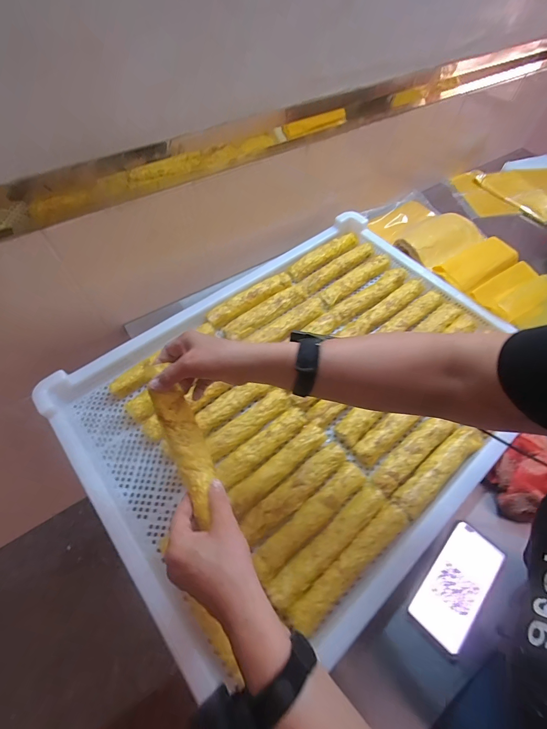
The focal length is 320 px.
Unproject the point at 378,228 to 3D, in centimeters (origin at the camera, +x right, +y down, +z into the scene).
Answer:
(27.7, -36.0, 85.7)

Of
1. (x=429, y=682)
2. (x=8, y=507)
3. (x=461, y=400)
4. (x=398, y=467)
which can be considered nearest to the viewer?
(x=461, y=400)

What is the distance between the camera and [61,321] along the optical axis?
63.7 cm

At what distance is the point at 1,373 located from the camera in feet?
2.115

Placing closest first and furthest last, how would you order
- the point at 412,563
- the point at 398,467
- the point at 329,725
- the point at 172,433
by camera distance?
the point at 329,725 < the point at 172,433 < the point at 412,563 < the point at 398,467

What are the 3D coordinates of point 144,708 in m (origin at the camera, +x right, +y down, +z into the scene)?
(-0.374, 0.996, 0.937)

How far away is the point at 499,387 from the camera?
289 mm

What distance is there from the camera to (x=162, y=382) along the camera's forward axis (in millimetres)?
371

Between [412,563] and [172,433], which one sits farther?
[412,563]

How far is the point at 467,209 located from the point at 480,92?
0.943ft

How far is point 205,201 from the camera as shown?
64.0 centimetres

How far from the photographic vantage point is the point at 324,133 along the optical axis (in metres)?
0.658

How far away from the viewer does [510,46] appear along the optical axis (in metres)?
0.750

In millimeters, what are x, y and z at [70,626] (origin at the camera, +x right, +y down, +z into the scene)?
(-644, 831, 1027)

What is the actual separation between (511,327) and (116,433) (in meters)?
0.805

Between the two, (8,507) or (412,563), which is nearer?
(412,563)

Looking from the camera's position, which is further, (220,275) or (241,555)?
(220,275)

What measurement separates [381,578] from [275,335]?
17.34 inches

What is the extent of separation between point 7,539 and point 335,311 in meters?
1.353

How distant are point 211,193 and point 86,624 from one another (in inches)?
51.84

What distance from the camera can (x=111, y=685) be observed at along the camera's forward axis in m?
0.961

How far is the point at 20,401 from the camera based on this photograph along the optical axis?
684mm

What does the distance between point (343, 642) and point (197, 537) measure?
27.0 centimetres
